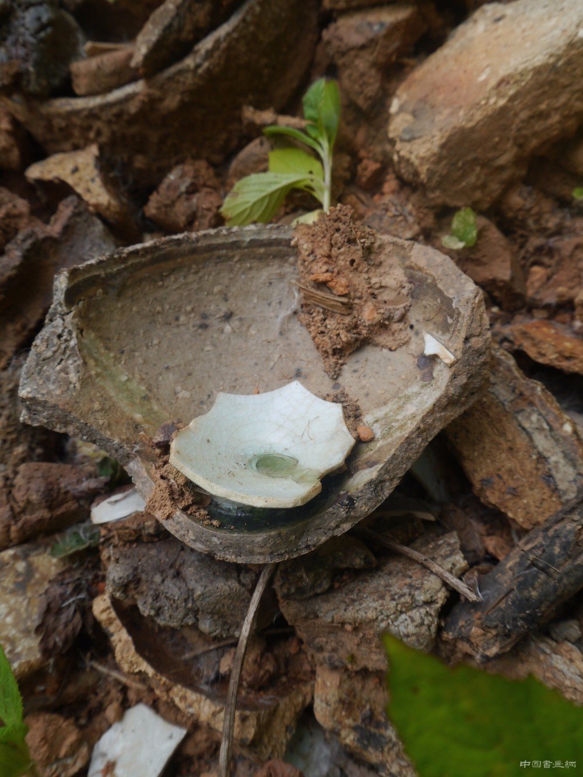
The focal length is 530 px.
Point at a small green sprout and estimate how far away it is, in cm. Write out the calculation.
Pixel: (292, 163)
Opposite edges: (243, 224), (339, 93)
Span in the image = sqrt((339 - 243)^2 + (224 - 93)^2) = 162 px
Physical span ≈ 7.9 cm
Distance from the camera = focal length * physical span / span in the image = 530 * 7.9 / 162 = 25.8 cm
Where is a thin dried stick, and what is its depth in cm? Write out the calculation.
Pixel: (425, 563)
Opposite edges: (362, 528), (482, 599)
Span in the image = sqrt((482 - 362)^2 + (599 - 528)^2) = 139 px
Physical span ≈ 4.9 cm
Distance from the camera = focal length * physical span / span in the image = 530 * 4.9 / 139 = 18.7 cm
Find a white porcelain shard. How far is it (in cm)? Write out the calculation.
Pixel: (264, 446)
Opposite edges: (170, 458), (351, 437)
Span in the image = sqrt((351 - 170)^2 + (458 - 437)^2) = 182 px
Physical span ≈ 6.9 cm
Distance from the camera = focal length * physical span / span in the image = 530 * 6.9 / 182 = 20.1 cm
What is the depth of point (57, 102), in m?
0.272
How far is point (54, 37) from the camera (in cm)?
26.5
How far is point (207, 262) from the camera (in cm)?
23.5
